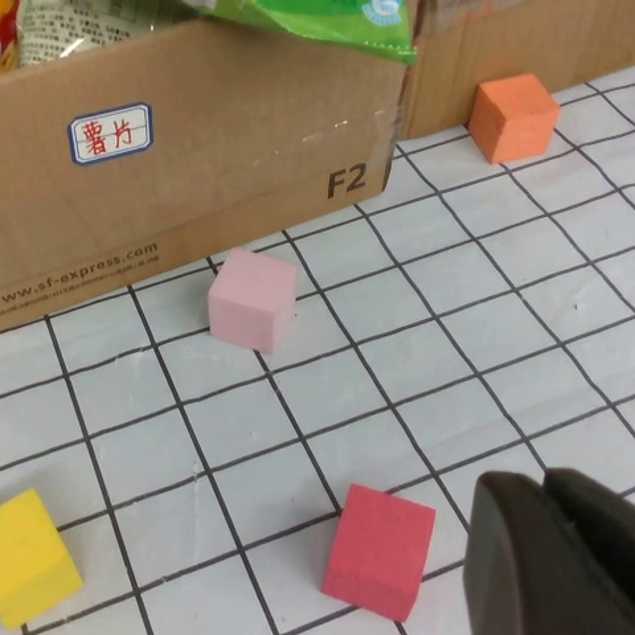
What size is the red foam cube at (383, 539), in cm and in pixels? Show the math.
Physical size ≈ 4.8 cm
Opposite edges: (363, 607), (396, 496)
Apparent size = sqrt((396 - 363)^2 + (607 - 496)^2) = 116 px
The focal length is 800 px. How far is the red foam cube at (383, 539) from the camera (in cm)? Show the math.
Distance = focal length * physical size / apparent size = 800 * 4.8 / 116 = 33.1 cm
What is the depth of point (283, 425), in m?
0.395
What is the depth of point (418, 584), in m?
0.311
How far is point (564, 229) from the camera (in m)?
0.468
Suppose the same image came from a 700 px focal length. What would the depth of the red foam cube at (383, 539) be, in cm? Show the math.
Distance = focal length * physical size / apparent size = 700 * 4.8 / 116 = 29.0 cm
